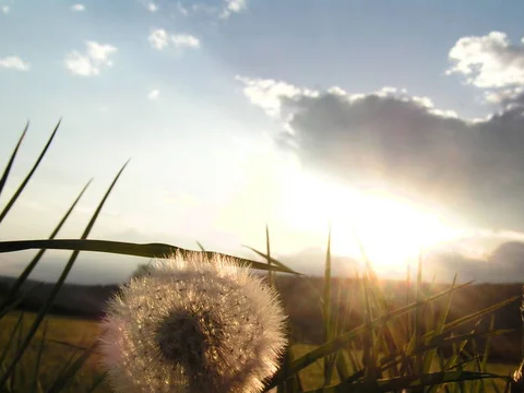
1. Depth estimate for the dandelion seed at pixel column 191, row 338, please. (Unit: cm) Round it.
roughly 23 centimeters
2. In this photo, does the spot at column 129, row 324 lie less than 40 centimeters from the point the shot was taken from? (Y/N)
Y
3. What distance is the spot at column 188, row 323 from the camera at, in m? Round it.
roughly 0.23 meters
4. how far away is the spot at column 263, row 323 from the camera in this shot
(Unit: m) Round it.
roughly 0.24 meters
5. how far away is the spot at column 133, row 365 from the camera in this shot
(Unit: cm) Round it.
roughly 24 centimeters
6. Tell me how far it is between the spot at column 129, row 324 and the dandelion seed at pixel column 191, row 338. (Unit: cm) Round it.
roughly 2 centimeters
